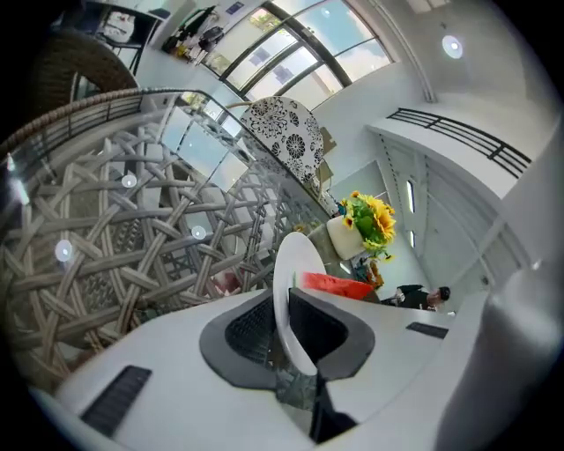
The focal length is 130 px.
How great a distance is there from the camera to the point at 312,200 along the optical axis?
1.288 feet

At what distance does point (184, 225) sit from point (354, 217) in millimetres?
299

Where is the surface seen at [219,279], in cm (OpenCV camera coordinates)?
(-5.3, 4.8, 10.2)

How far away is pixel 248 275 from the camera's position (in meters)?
0.124

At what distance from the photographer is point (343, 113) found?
2579 mm

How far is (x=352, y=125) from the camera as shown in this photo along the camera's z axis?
2.742 m

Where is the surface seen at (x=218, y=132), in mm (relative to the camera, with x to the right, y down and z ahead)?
(-111, -159, 192)

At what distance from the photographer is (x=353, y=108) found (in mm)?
2453

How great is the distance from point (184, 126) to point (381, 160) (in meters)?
4.714

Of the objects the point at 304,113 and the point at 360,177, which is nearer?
the point at 304,113

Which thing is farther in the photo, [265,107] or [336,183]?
[336,183]

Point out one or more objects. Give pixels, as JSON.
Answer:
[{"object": "watermelon", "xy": [339, 284]}, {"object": "plate", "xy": [291, 274]}]

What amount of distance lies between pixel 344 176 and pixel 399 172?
65.47 inches

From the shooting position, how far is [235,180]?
177 millimetres

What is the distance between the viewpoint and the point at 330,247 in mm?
328

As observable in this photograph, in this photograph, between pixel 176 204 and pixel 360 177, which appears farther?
pixel 360 177

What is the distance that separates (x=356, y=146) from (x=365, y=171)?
842 mm

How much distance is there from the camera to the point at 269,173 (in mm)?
262
